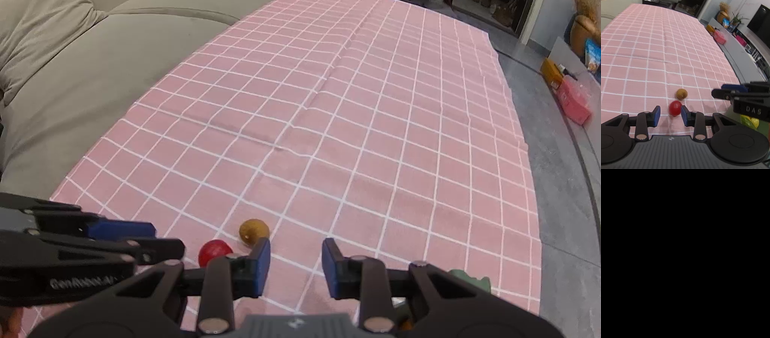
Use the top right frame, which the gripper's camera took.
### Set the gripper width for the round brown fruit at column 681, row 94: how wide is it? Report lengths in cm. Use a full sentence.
The estimated width of the round brown fruit at column 681, row 94 is 2.6 cm.

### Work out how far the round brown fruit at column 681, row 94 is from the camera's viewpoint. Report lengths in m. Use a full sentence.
The z-distance from the camera to the round brown fruit at column 681, row 94 is 0.216 m.

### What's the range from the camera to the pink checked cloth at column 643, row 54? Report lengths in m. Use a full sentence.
Measured from the camera, the pink checked cloth at column 643, row 54 is 0.269 m away.

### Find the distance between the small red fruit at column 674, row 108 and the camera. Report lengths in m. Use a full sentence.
The range from the camera to the small red fruit at column 674, row 108 is 0.190 m.

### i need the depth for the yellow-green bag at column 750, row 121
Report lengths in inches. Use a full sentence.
The yellow-green bag at column 750, row 121 lies at roughly 5.7 in from the camera.

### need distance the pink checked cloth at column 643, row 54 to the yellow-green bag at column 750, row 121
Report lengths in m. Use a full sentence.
Measured in 3D, the distance from the pink checked cloth at column 643, row 54 to the yellow-green bag at column 750, row 121 is 0.311 m.

